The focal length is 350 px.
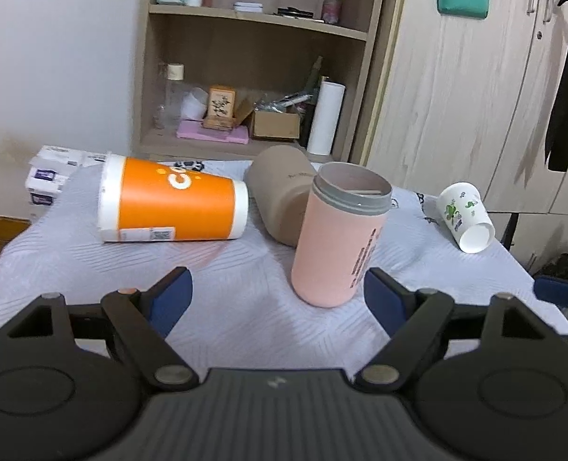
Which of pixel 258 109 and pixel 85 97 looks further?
pixel 85 97

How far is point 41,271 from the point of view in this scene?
0.242m

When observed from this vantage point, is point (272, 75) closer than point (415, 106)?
No

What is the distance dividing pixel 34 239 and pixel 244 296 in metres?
0.204

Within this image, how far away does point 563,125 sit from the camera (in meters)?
0.628

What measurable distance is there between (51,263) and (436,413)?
0.995 feet

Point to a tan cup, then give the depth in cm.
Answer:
(280, 192), 33.0 cm

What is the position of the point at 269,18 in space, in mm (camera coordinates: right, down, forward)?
(-27, -416, 601)

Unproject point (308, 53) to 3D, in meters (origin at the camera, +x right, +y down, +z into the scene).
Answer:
(0.070, -0.493, 0.893)

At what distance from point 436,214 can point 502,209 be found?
572 mm

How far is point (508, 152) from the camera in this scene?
0.770 meters

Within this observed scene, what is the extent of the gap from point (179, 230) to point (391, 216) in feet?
0.922

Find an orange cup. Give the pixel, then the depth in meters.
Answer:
(171,206), 0.293 meters

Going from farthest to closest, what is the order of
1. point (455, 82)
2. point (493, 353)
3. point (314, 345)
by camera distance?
point (455, 82) > point (314, 345) > point (493, 353)

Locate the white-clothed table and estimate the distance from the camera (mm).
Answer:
(223, 301), 278 mm

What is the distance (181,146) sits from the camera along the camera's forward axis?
0.754 m

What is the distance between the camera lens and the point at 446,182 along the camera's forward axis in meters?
0.792

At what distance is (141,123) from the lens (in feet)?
2.295

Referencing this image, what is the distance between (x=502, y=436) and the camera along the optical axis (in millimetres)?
42

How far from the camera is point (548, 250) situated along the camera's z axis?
3.510 ft
